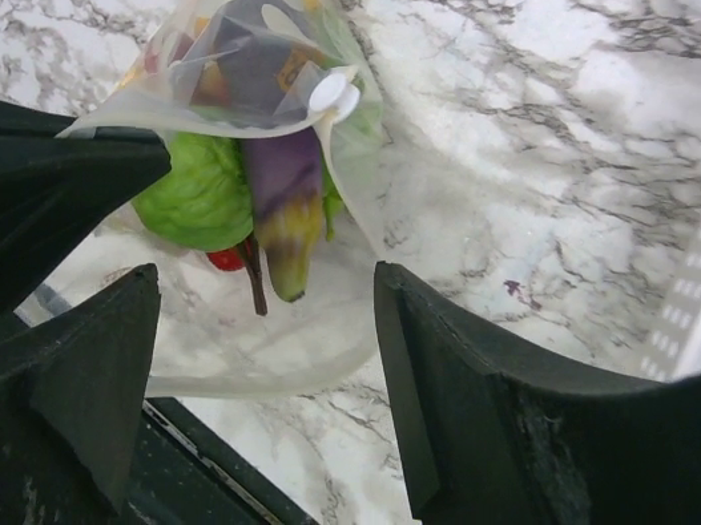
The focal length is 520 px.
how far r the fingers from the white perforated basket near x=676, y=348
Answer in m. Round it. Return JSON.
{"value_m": 0.20}
